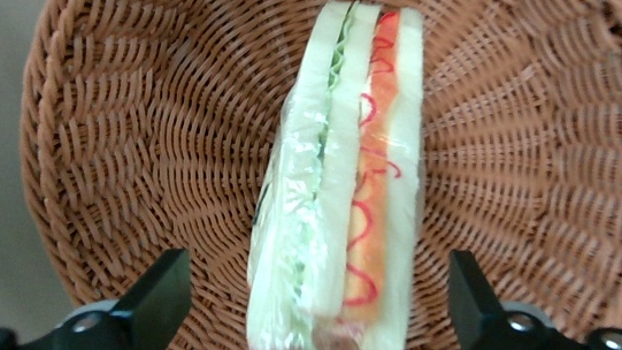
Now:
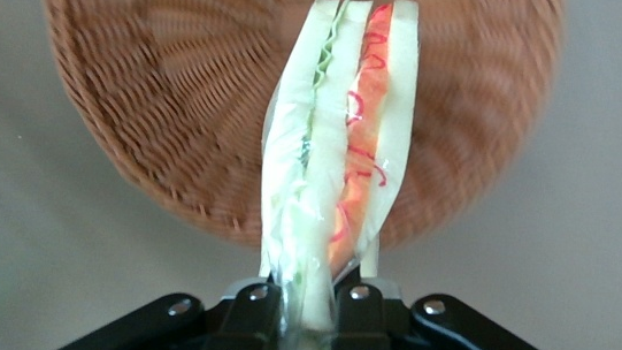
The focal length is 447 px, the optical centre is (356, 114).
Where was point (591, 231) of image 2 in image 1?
out of view
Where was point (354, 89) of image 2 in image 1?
moved
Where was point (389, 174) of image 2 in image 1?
moved
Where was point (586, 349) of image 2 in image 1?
out of view
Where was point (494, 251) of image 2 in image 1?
out of view
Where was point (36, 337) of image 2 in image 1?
out of view
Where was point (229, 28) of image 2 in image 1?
[255, 142]
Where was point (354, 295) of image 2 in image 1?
on the gripper
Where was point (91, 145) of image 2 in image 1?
[33, 232]
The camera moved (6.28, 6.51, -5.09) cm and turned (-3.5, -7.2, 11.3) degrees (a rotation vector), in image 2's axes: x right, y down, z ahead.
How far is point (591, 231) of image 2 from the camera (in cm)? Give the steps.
Same point in image 1: out of view, so can't triangulate
Depth by eye: about 31.4 cm
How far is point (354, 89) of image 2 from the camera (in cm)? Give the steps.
Same point in image 1: it moved, so can't triangulate
Depth by eye: about 15.4 cm
